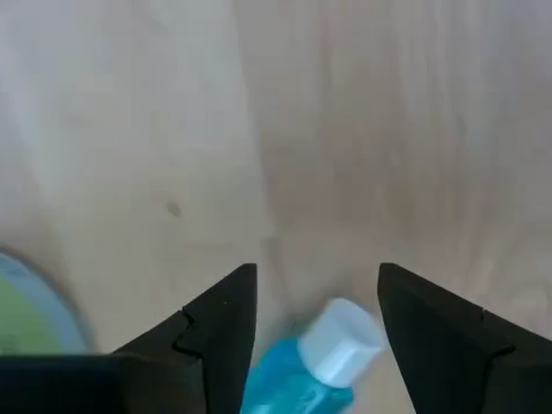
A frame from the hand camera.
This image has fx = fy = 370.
Query: is the small blue tube at (315, 367) closer than 2 inches to the camera
Write 1 for yes and 0 for no.
Result: 0
Query: What's the depth to point (460, 21)? Give it in inches.
Result: approximately 4.1 inches
Query: Depth of point (362, 120) from the viewer? Give it in inches.
Result: approximately 4.6 inches
Query: Please report the distance between the lens and point (119, 21). Give it in inches.
Result: approximately 4.7 inches
Query: distance camera point (293, 132)
Give it in inches.
Result: approximately 4.8 inches
Query: Estimate the camera's range to point (213, 77). Give it in inches.
Result: approximately 4.7 inches
Query: Say the depth of point (59, 81). Give it in inches.
Result: approximately 5.1 inches
Query: What's the camera depth reading for point (357, 53)? Give it in inches.
Result: approximately 4.4 inches
